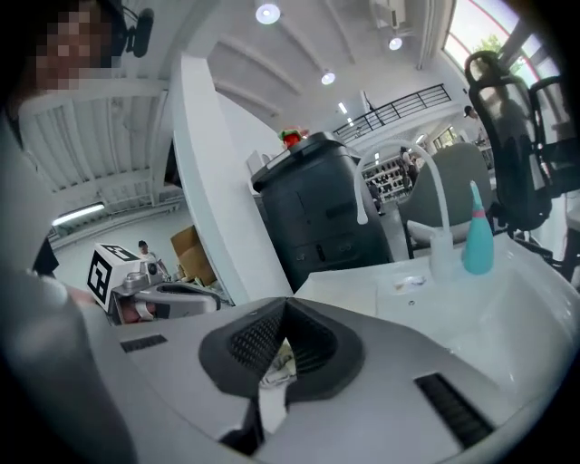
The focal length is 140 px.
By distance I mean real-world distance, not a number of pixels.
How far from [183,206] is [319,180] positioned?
165.97 inches

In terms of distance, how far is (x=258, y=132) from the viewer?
7.686 feet

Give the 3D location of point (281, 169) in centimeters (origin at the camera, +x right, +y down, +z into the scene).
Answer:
(-3.7, -28.5, 62.3)

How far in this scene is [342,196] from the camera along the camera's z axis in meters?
0.533

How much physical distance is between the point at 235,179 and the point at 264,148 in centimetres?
212.4

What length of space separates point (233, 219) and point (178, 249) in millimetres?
1210

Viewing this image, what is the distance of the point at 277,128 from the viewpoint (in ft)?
16.084

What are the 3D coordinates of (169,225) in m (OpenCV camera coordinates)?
(-3.286, -0.122, 3.081)

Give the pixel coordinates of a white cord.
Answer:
(277, 364)

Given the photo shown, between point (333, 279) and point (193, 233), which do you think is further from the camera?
point (193, 233)

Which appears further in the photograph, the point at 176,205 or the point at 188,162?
the point at 176,205

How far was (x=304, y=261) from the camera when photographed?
2.279ft

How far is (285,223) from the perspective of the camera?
2.312ft

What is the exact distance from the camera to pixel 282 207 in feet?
2.255

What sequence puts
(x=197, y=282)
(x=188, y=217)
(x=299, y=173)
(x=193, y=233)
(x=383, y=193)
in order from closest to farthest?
1. (x=299, y=173)
2. (x=197, y=282)
3. (x=193, y=233)
4. (x=188, y=217)
5. (x=383, y=193)

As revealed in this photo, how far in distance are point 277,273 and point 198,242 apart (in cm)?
122.9

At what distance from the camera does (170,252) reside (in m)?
2.956

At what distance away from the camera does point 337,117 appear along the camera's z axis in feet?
14.559
